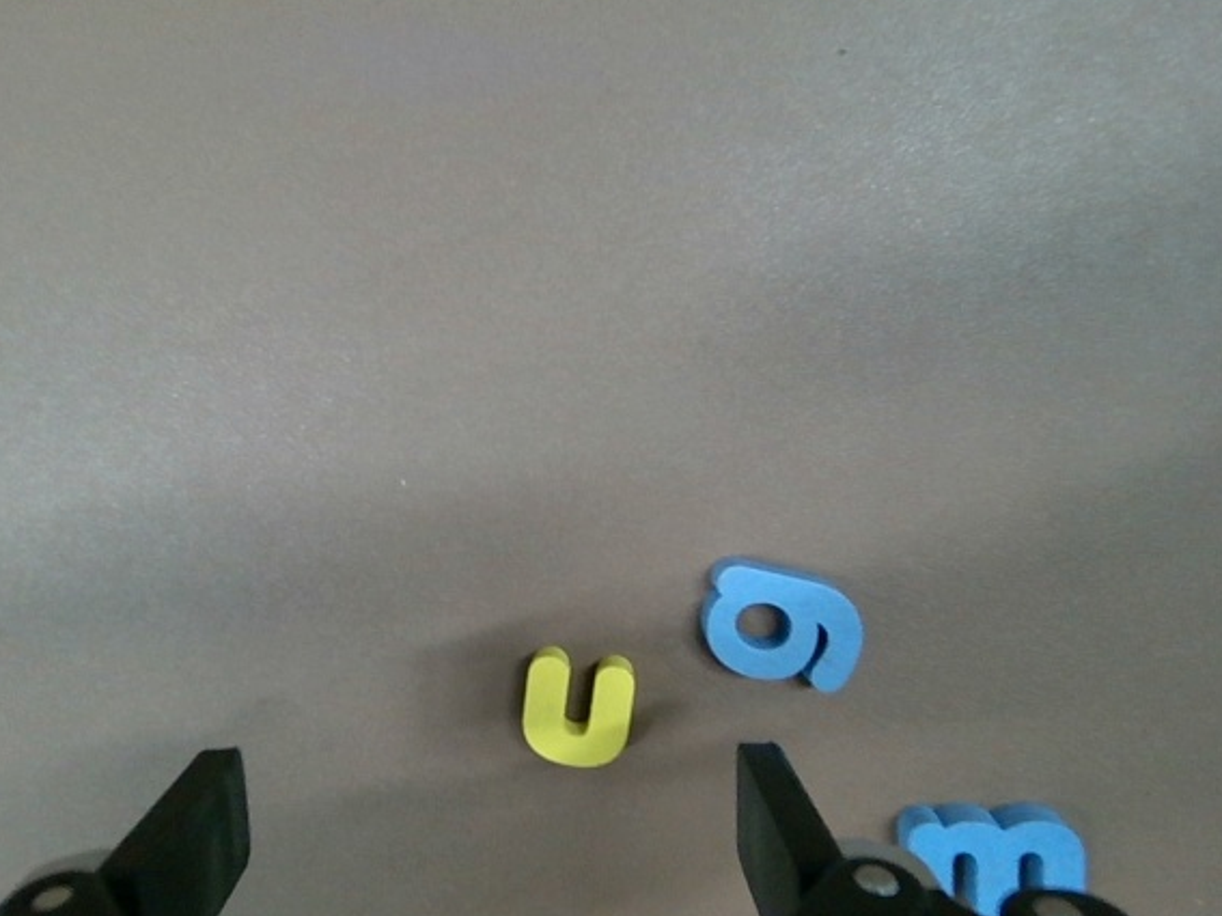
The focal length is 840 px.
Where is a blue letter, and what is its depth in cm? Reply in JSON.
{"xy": [785, 623], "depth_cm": 18.4}
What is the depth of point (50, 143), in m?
0.192
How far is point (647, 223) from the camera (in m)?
0.181
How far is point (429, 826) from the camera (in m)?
0.200
